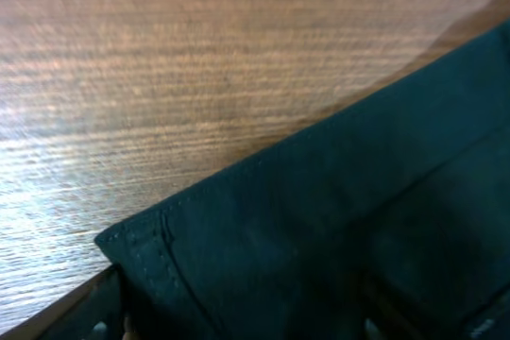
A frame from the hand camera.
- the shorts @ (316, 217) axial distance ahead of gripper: 22mm
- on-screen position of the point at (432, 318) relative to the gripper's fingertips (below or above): below
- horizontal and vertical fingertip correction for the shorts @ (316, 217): right by 29mm, then up by 8mm
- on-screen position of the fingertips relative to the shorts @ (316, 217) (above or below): below
